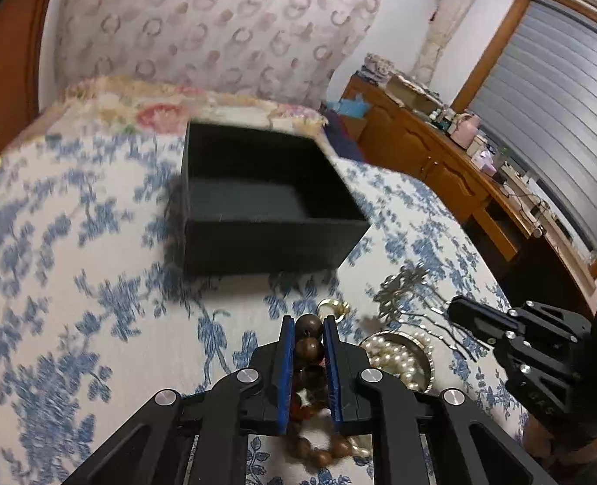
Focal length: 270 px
Is the surface at <418, 220> or the surface at <451, 291> the nearer one?
(A) the surface at <418, 220>
(B) the surface at <451, 291>
Answer: (B)
Which object lies further away from the lens, the surface at <274, 192> or the surface at <95, 312>?
(A) the surface at <95, 312>
(B) the surface at <274, 192>
Answer: (B)
Find the distance between the surface at <169, 194> and the camera.
(A) 64cm
(B) 110cm
(C) 22cm
(D) 37cm
Answer: (C)
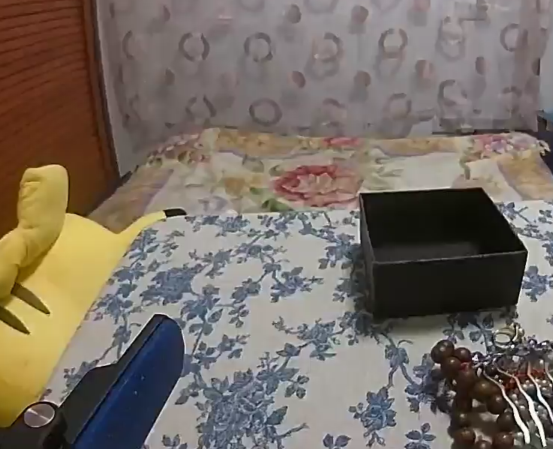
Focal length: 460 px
Is the surface at <365, 92> or the surface at <3, 50> the nearer one?
(A) the surface at <365, 92>
(B) the surface at <3, 50>
Answer: (B)
Which object lies further away from the lens, the surface at <437, 300> or the surface at <542, 105>?
(A) the surface at <437, 300>
(B) the surface at <542, 105>
Answer: (B)
Find the distance between the surface at <336, 87> and the camera.
(A) 217cm
(B) 401cm
(C) 118cm
Answer: (A)
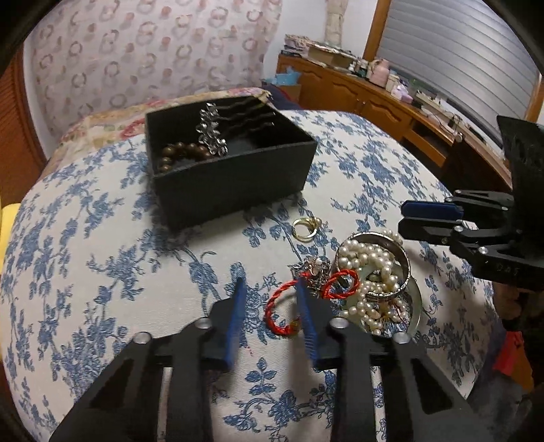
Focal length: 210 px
Is the surface at <179, 235> or the surface at <280, 80> the nearer one?
(A) the surface at <280, 80>
(B) the surface at <179, 235>
Answer: (B)
Which object lies further away from the lens, the surface at <334, 240> or the surface at <236, 258>?
(A) the surface at <236, 258>
(B) the surface at <334, 240>
Answer: (B)
Find the distance between the surface at <223, 248> and the camera.
(A) 8cm
(B) 15cm
(C) 5cm
Answer: (B)
